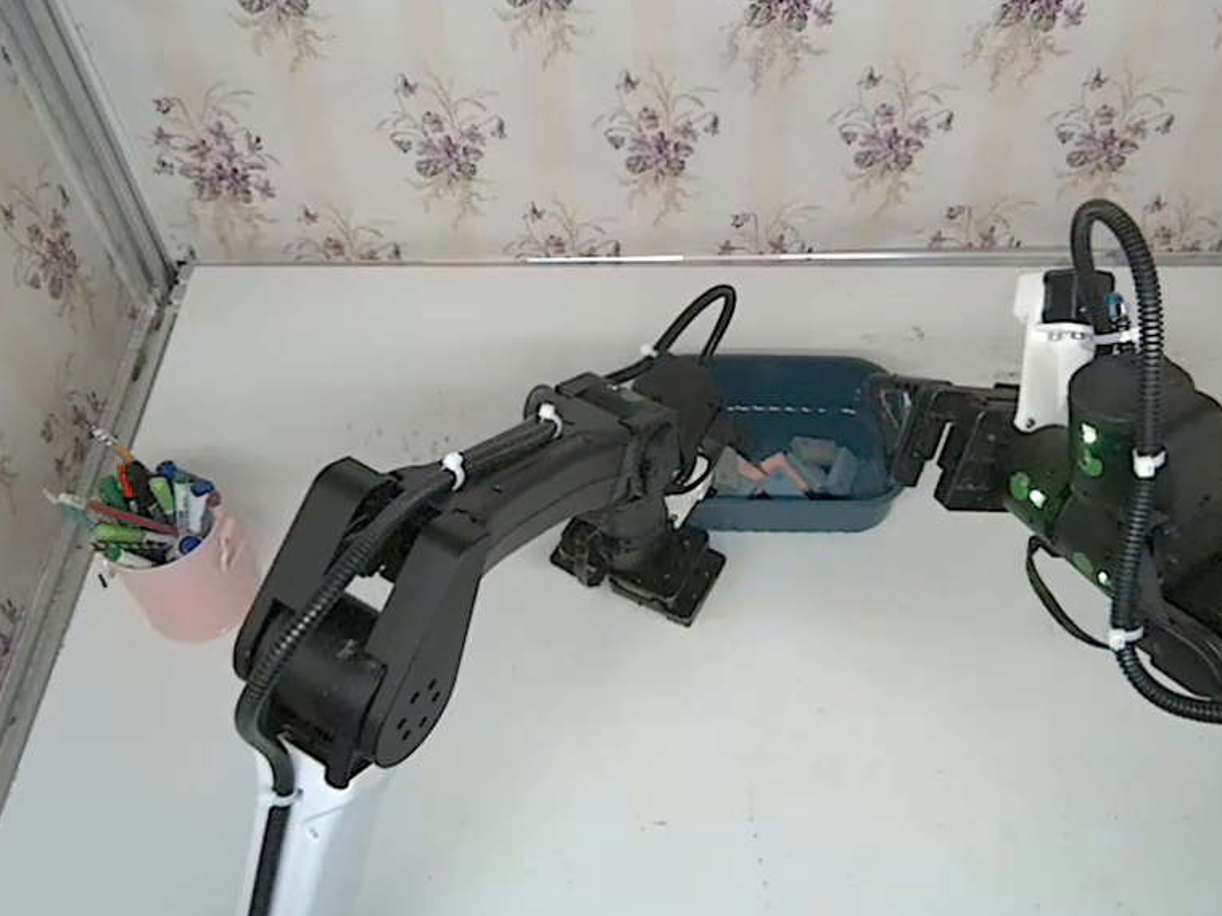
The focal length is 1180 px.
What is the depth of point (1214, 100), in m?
1.121
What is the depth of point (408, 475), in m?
0.596
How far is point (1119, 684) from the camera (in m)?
0.546
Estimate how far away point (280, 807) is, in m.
0.571
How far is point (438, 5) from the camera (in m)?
1.046
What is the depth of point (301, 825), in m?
0.578
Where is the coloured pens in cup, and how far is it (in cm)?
(144, 514), 90.2 cm
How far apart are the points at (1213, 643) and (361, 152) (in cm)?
90.5
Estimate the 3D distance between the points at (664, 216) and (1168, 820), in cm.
71.7
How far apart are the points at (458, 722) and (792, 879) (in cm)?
35.5
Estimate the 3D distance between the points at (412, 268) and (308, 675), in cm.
74.2
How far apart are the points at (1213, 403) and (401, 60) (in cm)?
79.9
